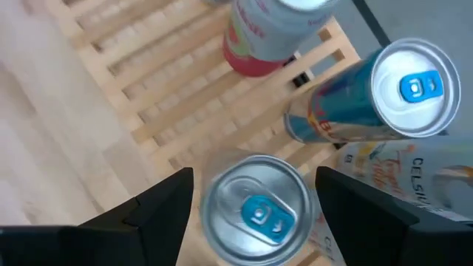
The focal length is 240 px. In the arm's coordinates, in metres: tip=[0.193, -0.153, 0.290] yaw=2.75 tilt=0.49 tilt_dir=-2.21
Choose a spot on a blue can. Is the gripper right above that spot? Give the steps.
Blue can: pixel (257, 211)
Where the gripper would land: (257, 174)
Error right in the image ≈ 0.000 m
Error up in the image ≈ -0.015 m
Image right, in the arm's axes = (cos(yaw), sin(yaw)) = (cos(2.75), sin(2.75)) = (-0.924, 0.382)
Image up, in the arm's axes = (-sin(yaw), cos(yaw)) = (-0.382, -0.924)
Move = error right · image right + error up · image up = 0.000 · (-0.924, 0.382) + (-0.015) · (-0.382, -0.924) = (0.006, 0.014) m
New position = tip + move = (0.193, -0.153) + (0.006, 0.014) = (0.199, -0.139) m
Distance to move = √(0.006² + 0.014²) = 0.015 m
Lined up (within 0.02 m)? 0.015 < 0.02, so yes
